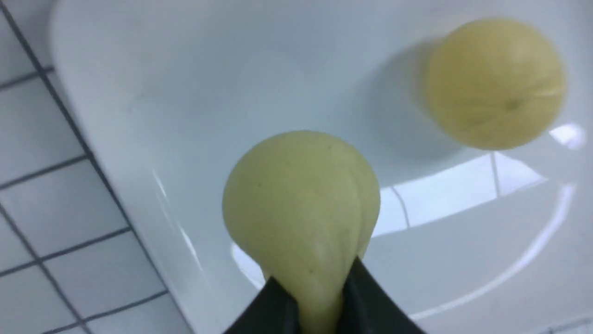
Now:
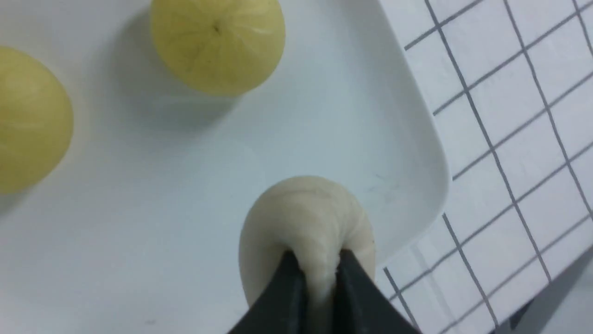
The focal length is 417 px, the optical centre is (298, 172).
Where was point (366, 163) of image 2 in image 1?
[567, 218]
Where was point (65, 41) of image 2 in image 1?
[341, 68]
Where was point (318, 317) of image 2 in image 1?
on the gripper
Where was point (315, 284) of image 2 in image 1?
moved
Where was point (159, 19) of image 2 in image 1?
[459, 86]
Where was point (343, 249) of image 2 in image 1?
on the gripper
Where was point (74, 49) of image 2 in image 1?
[347, 77]
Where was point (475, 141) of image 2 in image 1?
out of view
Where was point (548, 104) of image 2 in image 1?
out of view
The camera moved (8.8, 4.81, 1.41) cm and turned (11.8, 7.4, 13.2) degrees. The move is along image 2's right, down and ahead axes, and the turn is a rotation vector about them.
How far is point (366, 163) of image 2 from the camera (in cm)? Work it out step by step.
Same point in image 1: (567, 218)
Lens distortion: small
With the camera's turn undone = (567, 218) rotated by (-11.8, -7.4, -13.2) degrees = (515, 246)
Shift in x = 515 − 366 = 149 px
Pixels from centre = 515 − 298 = 217 px
Depth = (focal length × move right − pixels from centre × move ahead) ÷ shift = (417 × 8.8 − 217 × 1.41) ÷ 149 = (3669.6 − 305.97) ÷ 149 = 3363.63 ÷ 149 = 22.6 cm
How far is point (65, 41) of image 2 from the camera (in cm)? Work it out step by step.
Same point in image 1: (341, 68)
Lens distortion: small
With the camera's turn undone = (341, 68) rotated by (-11.8, -7.4, -13.2) degrees = (272, 155)
Shift in x = 272 − 65 = 207 px
Pixels from centre = 272 − 298 = -26 px
Depth = (focal length × move right − pixels from centre × move ahead) ÷ shift = (417 × 8.8 − (-26) × 1.41) ÷ 207 = (3669.6 − (-36.66)) ÷ 207 = 3706.26 ÷ 207 = 17.9 cm
